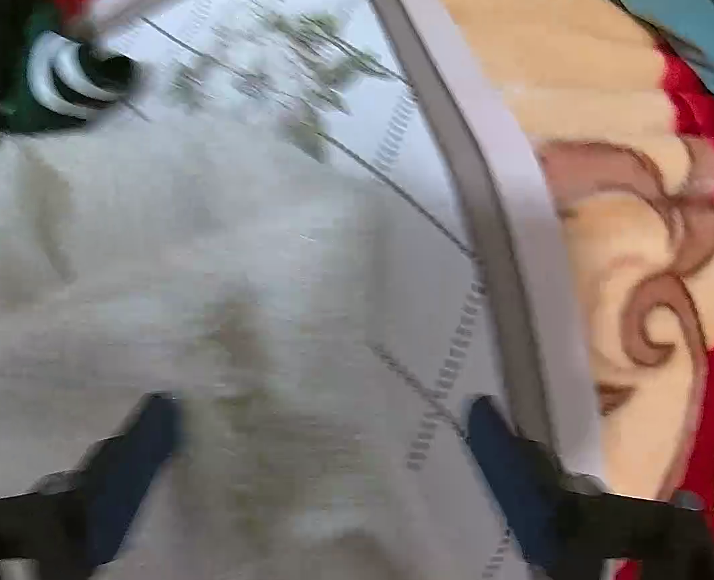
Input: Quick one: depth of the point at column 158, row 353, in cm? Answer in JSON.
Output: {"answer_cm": 10}
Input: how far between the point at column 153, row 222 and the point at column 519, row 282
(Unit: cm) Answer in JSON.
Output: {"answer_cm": 10}
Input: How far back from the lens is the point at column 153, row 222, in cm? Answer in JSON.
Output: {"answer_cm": 11}
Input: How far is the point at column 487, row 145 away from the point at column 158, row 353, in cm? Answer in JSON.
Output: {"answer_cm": 11}
